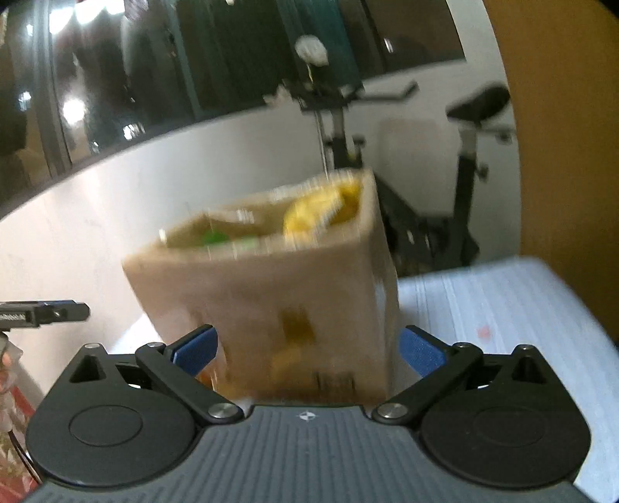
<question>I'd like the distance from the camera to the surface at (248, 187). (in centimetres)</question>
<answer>Around 137.9 cm</answer>
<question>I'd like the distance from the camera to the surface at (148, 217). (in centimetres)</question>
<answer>Around 108.7 cm</answer>
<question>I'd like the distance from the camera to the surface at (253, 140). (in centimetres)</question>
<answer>Around 136.6 cm</answer>
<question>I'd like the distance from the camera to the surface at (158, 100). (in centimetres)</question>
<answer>Around 118.8 cm</answer>
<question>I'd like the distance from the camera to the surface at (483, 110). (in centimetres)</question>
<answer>Around 64.8 cm</answer>
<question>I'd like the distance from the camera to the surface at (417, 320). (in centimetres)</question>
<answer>Around 41.9 cm</answer>
